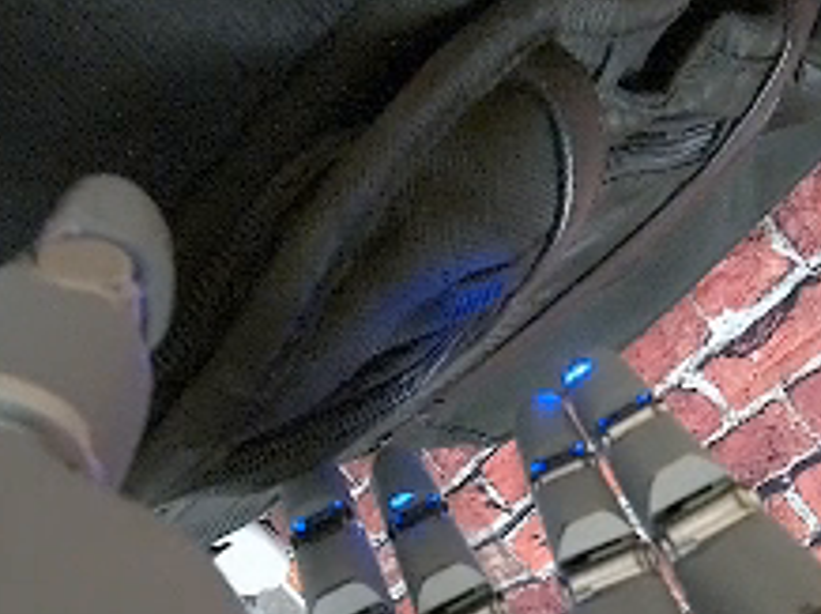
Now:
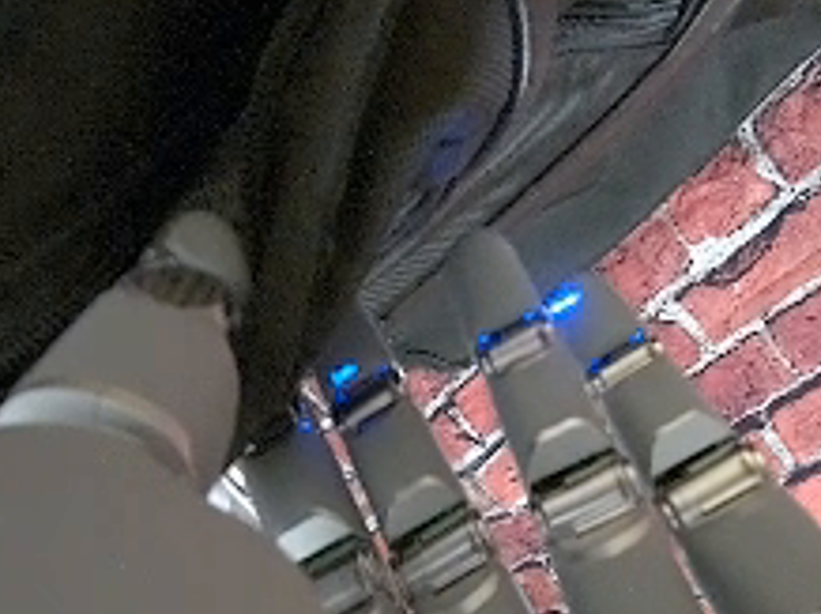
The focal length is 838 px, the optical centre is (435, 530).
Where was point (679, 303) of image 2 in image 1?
[701, 372]
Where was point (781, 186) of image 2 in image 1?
[796, 261]
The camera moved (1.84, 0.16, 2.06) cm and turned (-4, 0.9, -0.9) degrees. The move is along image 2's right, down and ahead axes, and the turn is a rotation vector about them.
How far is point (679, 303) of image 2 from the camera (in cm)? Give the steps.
In image 1: (701, 372)
Lens distortion: small, but non-square pixels can throw off triangulation
Depth: about 77.4 cm
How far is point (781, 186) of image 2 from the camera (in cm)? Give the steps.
In image 1: (796, 261)
Lens distortion: small, but non-square pixels can throw off triangulation
Depth: about 68.4 cm
